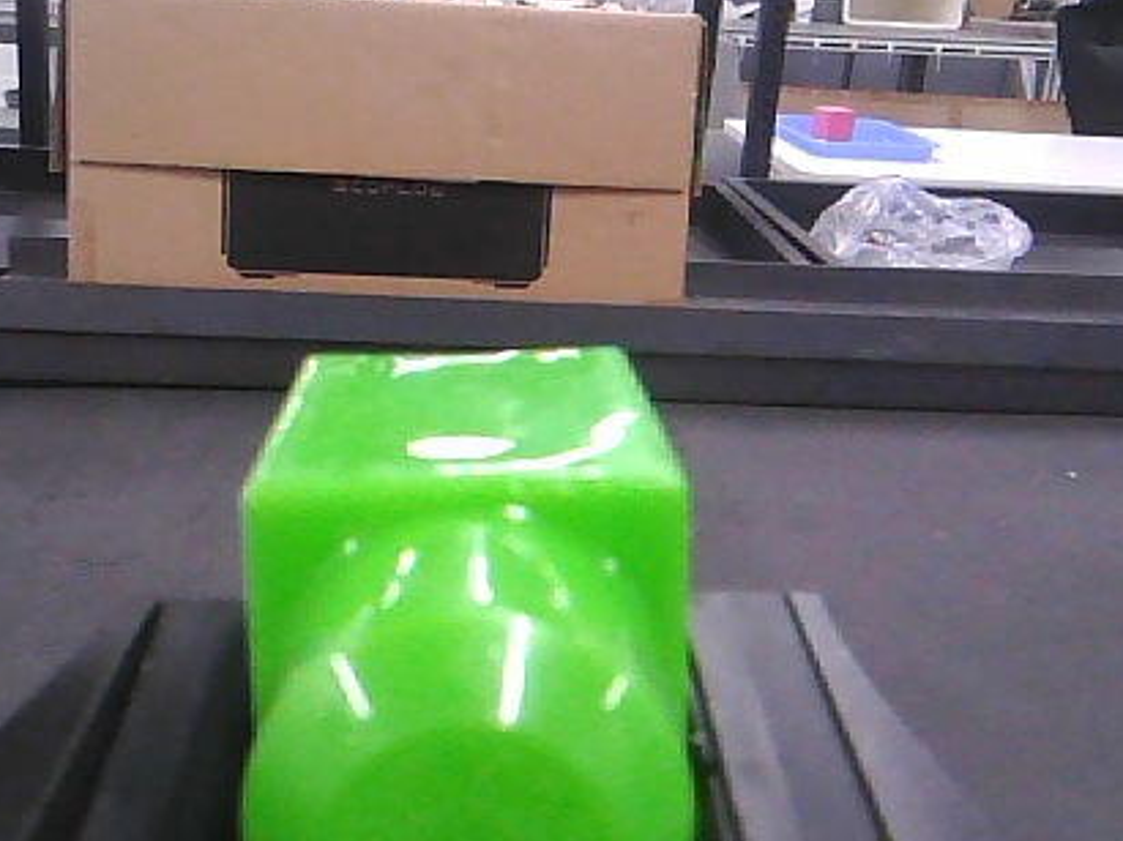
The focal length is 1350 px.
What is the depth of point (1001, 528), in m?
0.851
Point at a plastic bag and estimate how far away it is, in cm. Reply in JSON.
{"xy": [883, 222], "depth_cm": 178.0}
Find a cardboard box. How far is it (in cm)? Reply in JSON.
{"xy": [266, 140], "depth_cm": 97.4}
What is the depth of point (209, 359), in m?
0.992
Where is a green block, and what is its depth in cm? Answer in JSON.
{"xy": [471, 785], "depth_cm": 7.8}
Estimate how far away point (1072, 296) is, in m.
1.304
